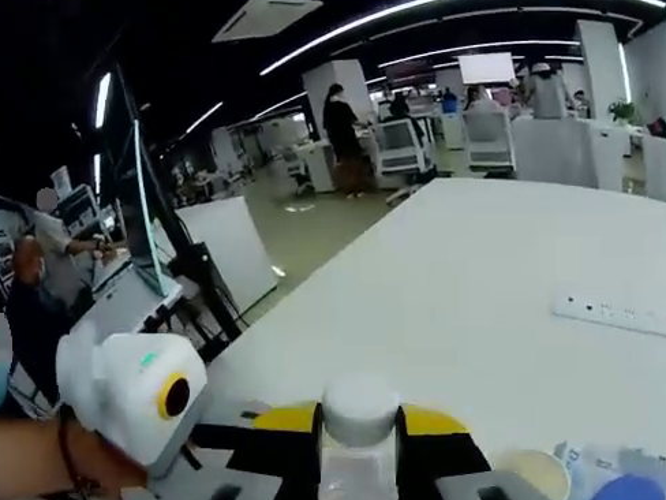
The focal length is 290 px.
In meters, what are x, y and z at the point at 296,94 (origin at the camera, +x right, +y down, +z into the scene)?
(-0.808, -3.293, 5.443)

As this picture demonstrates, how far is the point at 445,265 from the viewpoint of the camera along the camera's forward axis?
48.8 centimetres

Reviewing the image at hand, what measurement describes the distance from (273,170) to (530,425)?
5.60 meters

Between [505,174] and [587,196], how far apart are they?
1.74 metres

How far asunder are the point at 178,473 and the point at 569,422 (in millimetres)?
334

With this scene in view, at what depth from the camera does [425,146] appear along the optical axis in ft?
8.94

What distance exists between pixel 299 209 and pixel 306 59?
3.38 m

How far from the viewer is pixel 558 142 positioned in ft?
3.36

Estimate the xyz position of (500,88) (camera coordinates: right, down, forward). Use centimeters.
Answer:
(170.2, -178.0, 232.0)

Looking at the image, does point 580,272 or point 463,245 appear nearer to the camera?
point 580,272

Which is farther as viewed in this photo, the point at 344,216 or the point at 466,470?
the point at 344,216

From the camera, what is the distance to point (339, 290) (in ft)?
1.71

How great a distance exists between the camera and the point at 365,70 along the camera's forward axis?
5.18 metres

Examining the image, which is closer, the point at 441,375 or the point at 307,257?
the point at 441,375

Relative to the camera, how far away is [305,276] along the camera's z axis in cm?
221.3

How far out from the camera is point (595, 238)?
0.40 meters

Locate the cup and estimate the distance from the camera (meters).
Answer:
[534, 470], 0.108 meters

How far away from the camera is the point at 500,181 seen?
0.80 m
